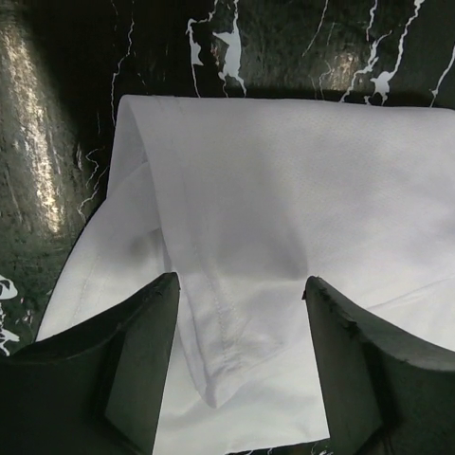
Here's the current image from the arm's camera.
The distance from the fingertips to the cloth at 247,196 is 3 centimeters.
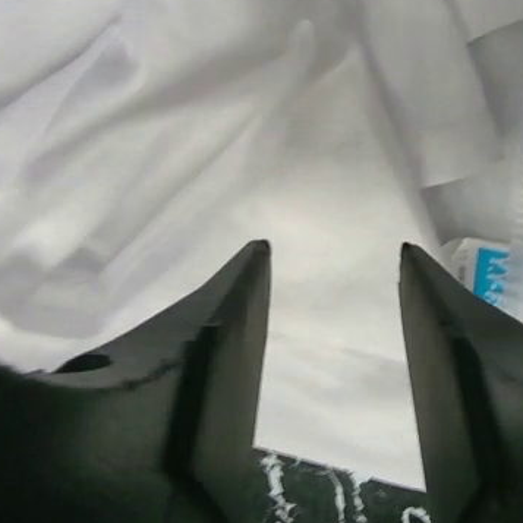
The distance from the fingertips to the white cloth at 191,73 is 7 centimeters.
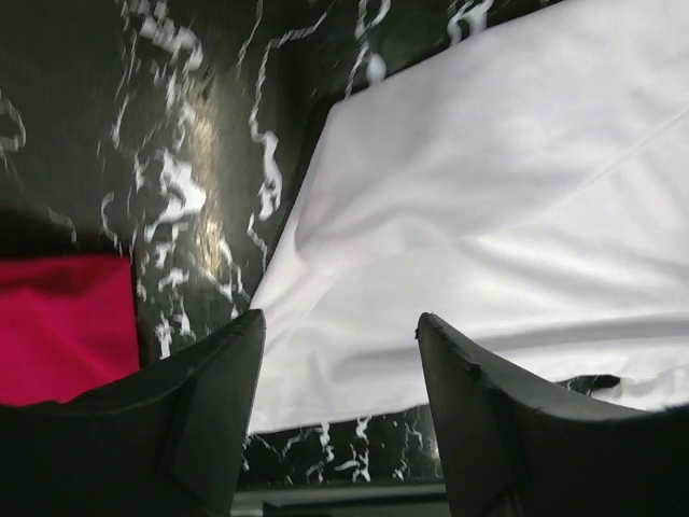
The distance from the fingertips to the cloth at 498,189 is 18 centimeters.
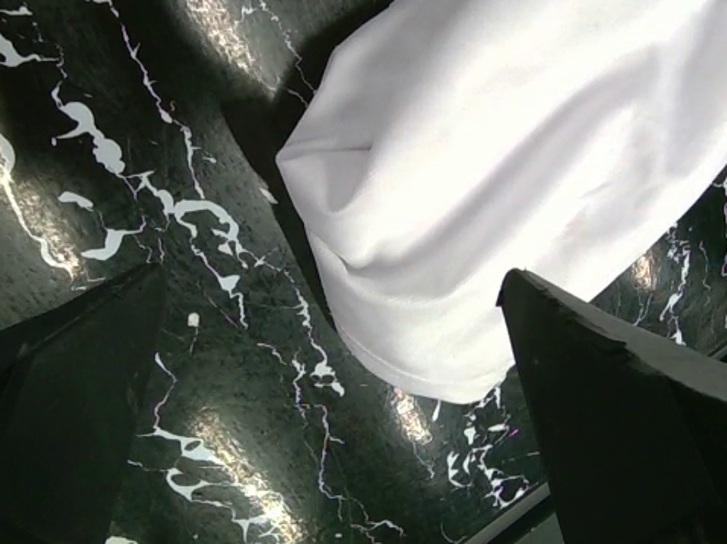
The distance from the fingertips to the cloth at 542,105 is 13 centimeters.
